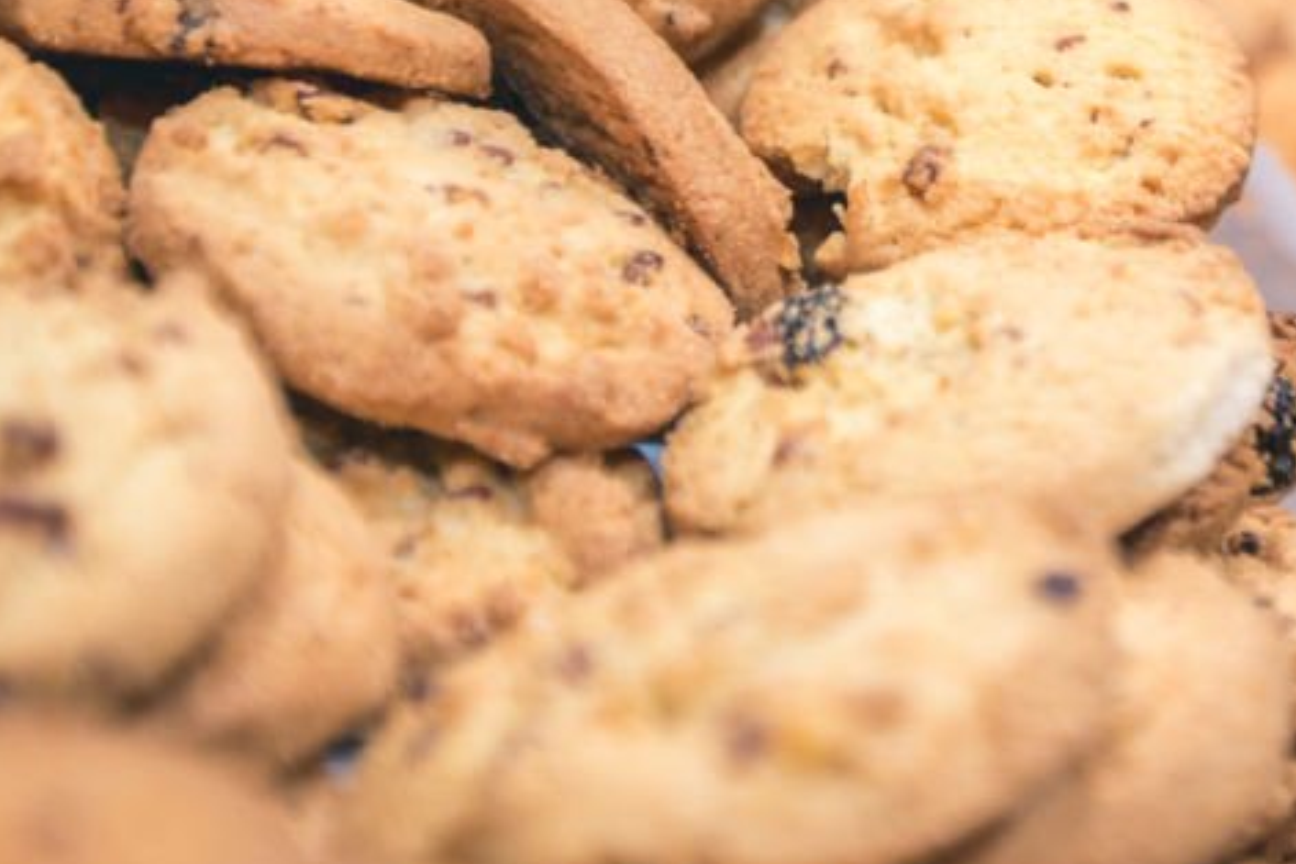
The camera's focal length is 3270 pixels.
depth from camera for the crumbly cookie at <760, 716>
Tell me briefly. 36.4 cm, roughly.
